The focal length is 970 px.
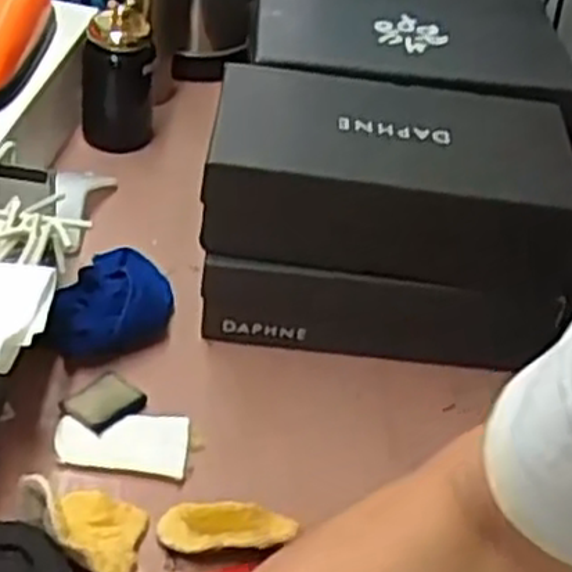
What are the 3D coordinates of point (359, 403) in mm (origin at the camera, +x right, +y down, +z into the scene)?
(61, 98, 820)

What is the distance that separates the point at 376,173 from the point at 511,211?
115 millimetres

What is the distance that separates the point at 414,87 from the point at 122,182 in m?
0.323

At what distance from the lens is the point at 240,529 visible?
70.4 cm

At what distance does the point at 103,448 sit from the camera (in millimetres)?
745

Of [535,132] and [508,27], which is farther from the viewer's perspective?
[508,27]

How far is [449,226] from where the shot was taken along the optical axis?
2.572 feet

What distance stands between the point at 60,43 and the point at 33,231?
37.2cm

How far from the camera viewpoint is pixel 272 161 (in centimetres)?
74.3

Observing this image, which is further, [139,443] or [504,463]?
[139,443]

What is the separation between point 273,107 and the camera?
31.22 inches

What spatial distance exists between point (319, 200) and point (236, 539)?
0.857 ft

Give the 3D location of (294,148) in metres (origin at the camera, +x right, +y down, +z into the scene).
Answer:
(0.006, -0.109, 0.764)

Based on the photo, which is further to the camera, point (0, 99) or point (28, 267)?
point (0, 99)

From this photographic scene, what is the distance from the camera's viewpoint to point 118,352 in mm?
831

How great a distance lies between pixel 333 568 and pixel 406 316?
16.26 inches

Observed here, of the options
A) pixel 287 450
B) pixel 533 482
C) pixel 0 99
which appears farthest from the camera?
pixel 0 99

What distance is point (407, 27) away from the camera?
0.960 metres

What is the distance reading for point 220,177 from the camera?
73.9 centimetres

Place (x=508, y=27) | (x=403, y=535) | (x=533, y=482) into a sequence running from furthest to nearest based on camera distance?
(x=508, y=27)
(x=403, y=535)
(x=533, y=482)

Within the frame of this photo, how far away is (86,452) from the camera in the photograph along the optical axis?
29.21 inches

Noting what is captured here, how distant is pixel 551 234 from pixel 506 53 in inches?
9.52

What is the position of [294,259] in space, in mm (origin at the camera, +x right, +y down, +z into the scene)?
(7, -22, 792)
